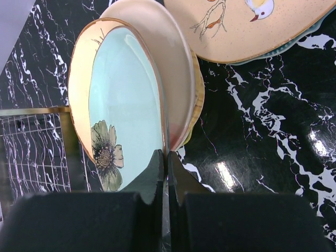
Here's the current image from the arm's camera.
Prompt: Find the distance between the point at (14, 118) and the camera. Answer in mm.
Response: 654

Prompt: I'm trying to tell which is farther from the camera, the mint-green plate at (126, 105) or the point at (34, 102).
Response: point at (34, 102)

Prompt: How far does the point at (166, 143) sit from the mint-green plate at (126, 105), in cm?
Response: 8.6

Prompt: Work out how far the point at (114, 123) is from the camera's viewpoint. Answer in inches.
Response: 9.0

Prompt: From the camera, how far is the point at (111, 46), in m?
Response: 0.210

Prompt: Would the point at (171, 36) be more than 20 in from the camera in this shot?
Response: nope

